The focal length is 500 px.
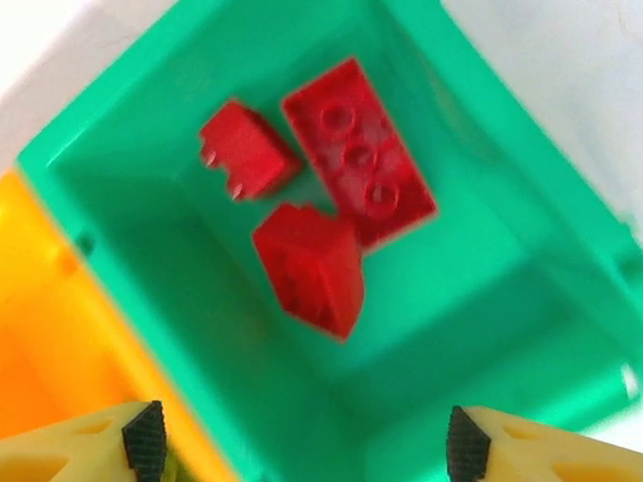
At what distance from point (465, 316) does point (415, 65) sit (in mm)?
102

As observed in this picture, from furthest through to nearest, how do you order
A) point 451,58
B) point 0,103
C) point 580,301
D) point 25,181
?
point 0,103 → point 580,301 → point 25,181 → point 451,58

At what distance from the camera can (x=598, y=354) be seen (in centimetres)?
16.0

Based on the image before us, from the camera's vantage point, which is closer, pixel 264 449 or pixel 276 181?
pixel 264 449

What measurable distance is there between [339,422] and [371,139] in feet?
0.371

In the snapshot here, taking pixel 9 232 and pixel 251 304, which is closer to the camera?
pixel 9 232

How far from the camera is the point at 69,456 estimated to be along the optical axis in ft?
0.222

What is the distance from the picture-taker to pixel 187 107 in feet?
0.529

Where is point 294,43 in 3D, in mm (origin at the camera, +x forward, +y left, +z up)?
(167, 9, 66)

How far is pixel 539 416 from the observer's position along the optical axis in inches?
6.17

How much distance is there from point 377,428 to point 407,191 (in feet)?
0.334

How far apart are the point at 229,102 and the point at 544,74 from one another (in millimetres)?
118

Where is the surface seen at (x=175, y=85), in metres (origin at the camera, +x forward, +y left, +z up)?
(0.146, 0.044, 0.046)

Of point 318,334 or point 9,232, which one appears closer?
point 9,232

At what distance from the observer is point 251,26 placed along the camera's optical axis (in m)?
0.143

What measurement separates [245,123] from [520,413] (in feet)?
0.440

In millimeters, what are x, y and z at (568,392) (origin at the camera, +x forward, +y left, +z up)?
(156, -77, -47)

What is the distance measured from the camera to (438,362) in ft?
0.664

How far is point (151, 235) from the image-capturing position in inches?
6.50

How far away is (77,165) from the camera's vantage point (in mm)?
150

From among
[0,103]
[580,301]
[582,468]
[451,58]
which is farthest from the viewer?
[0,103]

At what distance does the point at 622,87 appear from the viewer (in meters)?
0.185

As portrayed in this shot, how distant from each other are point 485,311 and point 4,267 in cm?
18.5
